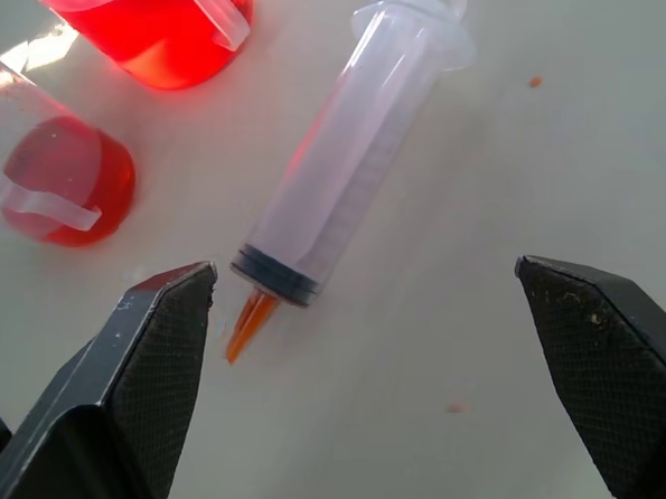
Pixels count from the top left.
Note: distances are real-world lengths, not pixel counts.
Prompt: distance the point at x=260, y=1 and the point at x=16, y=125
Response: 5.9 in

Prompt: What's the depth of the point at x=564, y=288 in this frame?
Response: 3.3 in

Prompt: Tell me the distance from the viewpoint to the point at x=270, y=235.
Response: 7.0 in

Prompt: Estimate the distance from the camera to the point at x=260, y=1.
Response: 10.2 in

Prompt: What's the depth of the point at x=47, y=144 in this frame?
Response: 7.8 in

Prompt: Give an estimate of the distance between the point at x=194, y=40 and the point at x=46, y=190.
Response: 4.1 in

